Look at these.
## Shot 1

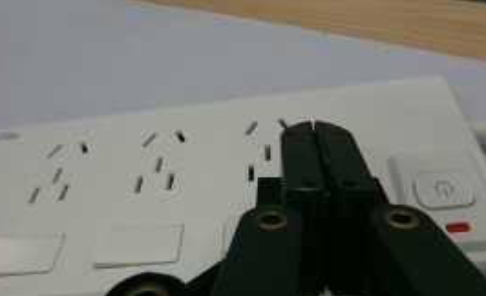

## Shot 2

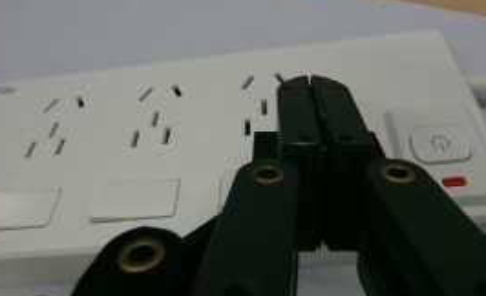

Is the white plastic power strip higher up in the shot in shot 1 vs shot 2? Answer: No
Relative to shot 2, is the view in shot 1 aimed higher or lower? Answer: Higher
